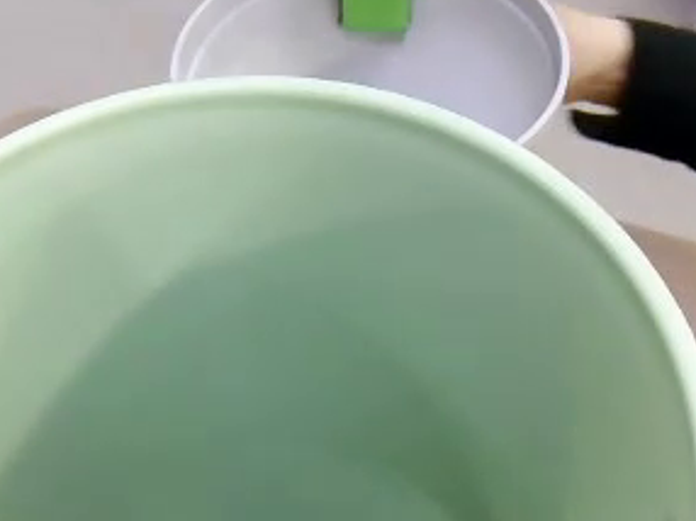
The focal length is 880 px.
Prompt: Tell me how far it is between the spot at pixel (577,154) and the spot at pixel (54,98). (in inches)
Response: 49.2

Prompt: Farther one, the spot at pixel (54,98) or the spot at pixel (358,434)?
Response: spot at pixel (54,98)

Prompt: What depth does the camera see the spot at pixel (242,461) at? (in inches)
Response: 5.4

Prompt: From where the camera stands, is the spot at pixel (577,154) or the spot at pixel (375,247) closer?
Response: spot at pixel (375,247)

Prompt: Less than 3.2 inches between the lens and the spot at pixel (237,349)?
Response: no

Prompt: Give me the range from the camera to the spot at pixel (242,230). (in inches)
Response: 4.5

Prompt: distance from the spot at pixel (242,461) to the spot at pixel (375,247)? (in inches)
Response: 1.8

